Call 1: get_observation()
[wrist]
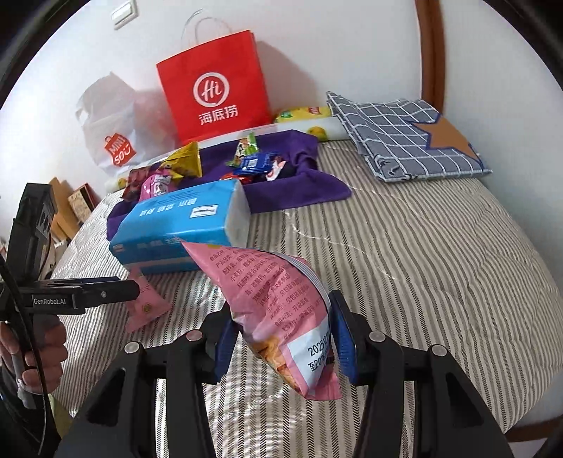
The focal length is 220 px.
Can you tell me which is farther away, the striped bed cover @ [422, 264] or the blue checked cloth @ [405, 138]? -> the blue checked cloth
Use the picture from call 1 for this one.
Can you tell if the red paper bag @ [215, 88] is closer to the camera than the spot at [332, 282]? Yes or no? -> no
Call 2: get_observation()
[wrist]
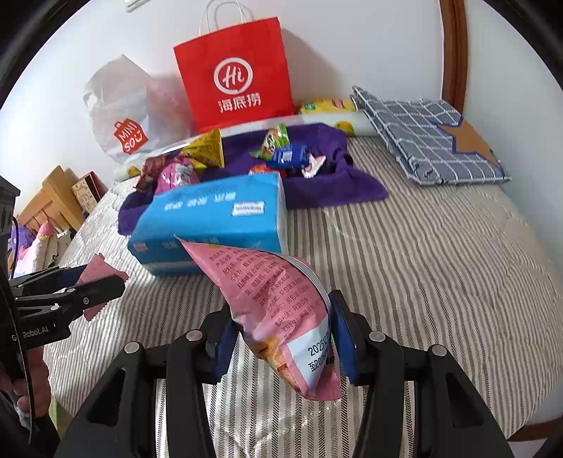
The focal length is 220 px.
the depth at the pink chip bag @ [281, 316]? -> 3.2in
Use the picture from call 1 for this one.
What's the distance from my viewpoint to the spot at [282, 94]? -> 18.7in
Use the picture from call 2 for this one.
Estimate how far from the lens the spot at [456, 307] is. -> 5.6in
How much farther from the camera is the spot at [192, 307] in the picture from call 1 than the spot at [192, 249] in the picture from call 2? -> 3.2in
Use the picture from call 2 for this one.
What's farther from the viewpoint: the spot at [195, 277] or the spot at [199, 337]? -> the spot at [195, 277]
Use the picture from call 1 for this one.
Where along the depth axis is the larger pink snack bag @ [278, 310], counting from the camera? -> 3.2in
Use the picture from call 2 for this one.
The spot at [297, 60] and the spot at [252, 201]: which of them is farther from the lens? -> the spot at [297, 60]
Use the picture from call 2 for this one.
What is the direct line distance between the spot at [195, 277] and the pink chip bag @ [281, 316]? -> 6.1in
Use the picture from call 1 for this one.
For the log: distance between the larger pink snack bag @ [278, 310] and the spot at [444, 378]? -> 2.7in
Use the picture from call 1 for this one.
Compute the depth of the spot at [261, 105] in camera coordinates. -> 15.8in
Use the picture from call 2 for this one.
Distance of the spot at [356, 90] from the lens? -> 14.0in
